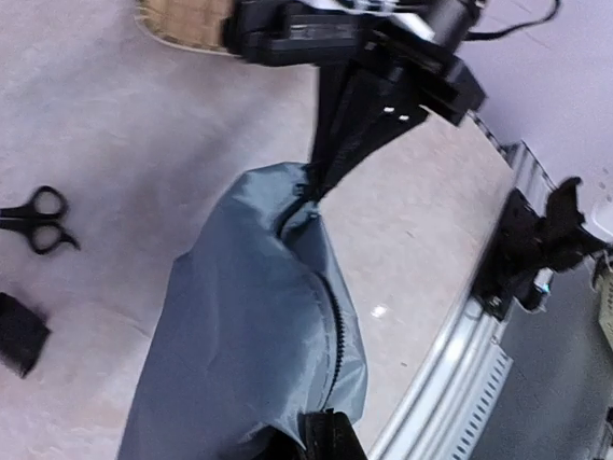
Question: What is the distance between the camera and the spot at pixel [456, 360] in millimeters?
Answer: Around 385 mm.

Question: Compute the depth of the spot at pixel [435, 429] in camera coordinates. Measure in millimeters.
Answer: Around 351 mm.

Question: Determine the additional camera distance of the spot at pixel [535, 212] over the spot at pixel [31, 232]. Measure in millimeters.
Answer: Around 281 mm.

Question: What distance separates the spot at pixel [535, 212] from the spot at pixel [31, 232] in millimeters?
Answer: Around 640 mm.

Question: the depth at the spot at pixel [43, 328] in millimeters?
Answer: Around 219 mm.

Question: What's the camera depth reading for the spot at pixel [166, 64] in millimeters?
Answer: Around 328 mm.

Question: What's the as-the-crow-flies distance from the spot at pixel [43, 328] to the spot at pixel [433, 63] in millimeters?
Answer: Around 293 mm.

